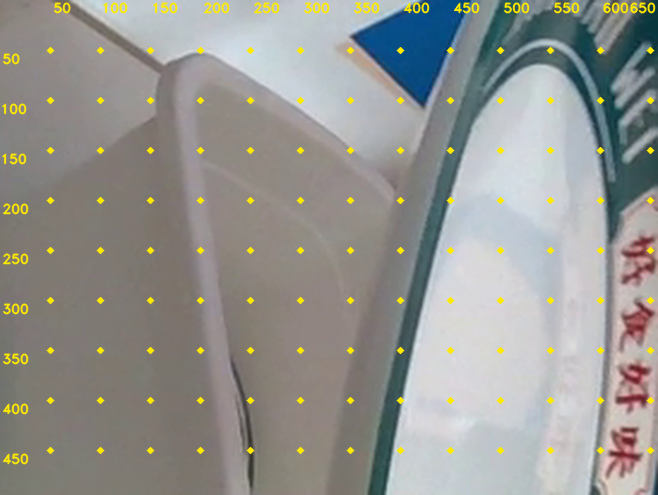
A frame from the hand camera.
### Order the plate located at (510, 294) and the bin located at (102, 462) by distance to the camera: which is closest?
The plate

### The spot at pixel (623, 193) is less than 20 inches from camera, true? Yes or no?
Yes

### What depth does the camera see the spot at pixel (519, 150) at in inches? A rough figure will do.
Roughly 6 inches

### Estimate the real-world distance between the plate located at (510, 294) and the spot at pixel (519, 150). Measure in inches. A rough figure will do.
Roughly 1 inch

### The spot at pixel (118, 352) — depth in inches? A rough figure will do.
Roughly 14 inches

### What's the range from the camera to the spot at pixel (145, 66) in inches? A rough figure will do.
Roughly 28 inches

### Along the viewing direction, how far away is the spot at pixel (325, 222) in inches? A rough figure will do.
Roughly 21 inches

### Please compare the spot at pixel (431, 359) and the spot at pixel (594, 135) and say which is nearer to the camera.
The spot at pixel (431, 359)

